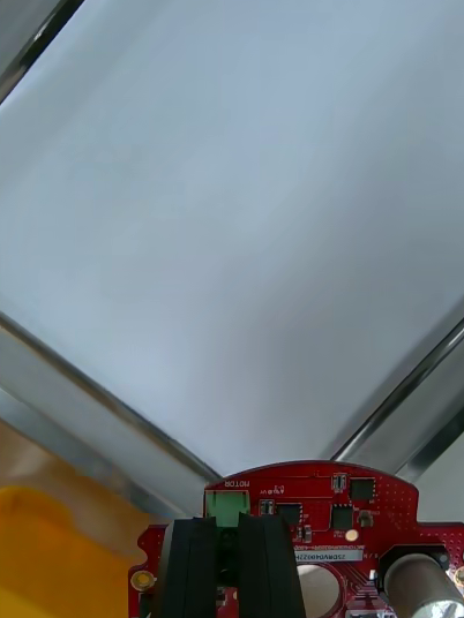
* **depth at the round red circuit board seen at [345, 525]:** 116 millimetres
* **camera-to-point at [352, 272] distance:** 208 millimetres
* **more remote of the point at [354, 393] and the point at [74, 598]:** the point at [354, 393]
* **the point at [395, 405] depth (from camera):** 219 millimetres
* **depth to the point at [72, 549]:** 201 millimetres
